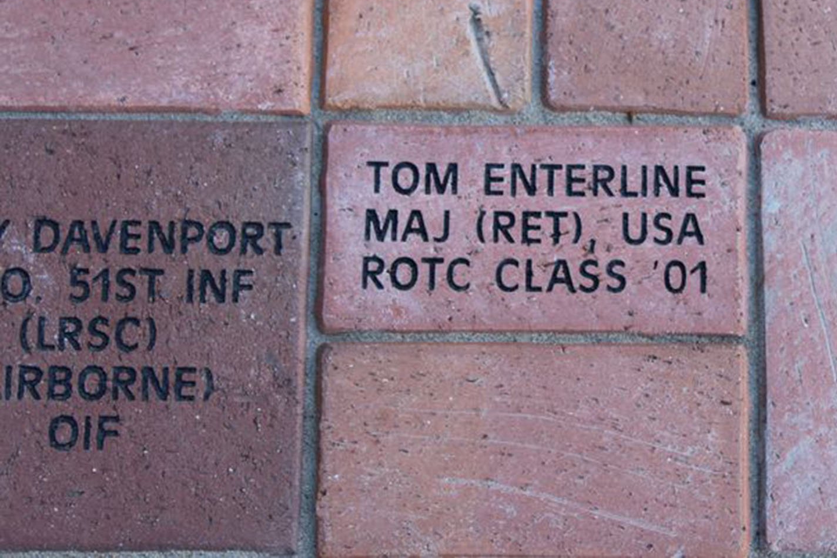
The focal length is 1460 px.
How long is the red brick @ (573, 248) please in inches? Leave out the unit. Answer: 7.8
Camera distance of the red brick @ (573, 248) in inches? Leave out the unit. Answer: 27.3
